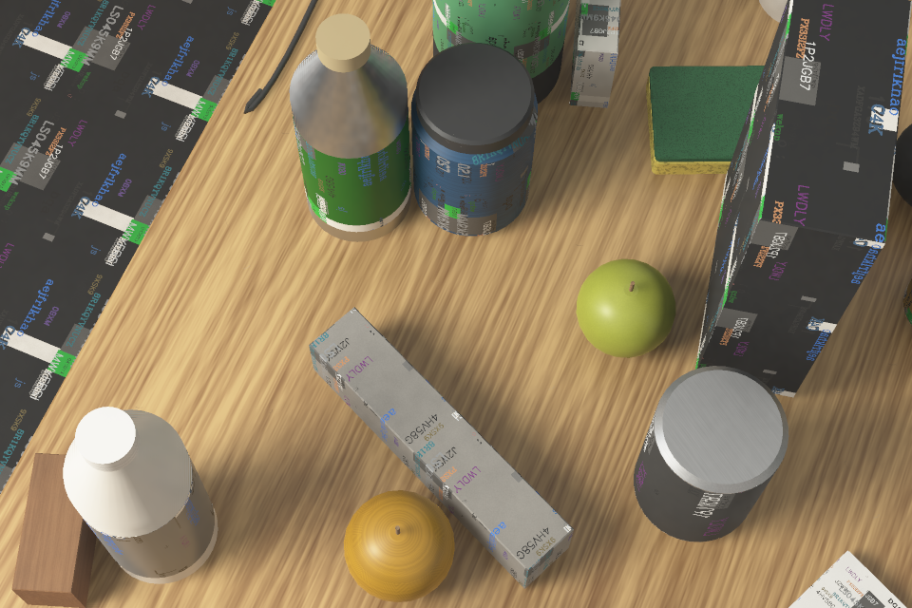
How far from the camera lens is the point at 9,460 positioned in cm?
182.0

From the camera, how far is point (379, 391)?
94.1 cm

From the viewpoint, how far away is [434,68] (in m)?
0.937

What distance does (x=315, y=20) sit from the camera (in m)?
1.096

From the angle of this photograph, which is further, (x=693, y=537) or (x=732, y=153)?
(x=732, y=153)

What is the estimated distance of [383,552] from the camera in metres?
0.888

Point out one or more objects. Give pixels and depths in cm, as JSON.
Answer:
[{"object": "bottle", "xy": [141, 494], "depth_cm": 81.4}, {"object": "box", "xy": [441, 447], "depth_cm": 92.7}]

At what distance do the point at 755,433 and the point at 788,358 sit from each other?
0.088 metres

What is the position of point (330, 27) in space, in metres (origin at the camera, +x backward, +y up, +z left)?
(-0.871, 0.153, 0.069)

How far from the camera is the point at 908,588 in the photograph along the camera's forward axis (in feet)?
3.085

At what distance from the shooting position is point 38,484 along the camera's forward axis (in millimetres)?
921

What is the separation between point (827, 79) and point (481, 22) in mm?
238

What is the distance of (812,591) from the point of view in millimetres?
927

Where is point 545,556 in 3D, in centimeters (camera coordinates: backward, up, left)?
(-90.4, -14.5, -5.1)

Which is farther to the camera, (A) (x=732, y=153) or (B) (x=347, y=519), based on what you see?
(A) (x=732, y=153)

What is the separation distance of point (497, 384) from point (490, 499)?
0.098m

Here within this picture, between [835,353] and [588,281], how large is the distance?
16.8 cm

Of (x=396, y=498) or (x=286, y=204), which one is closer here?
(x=396, y=498)
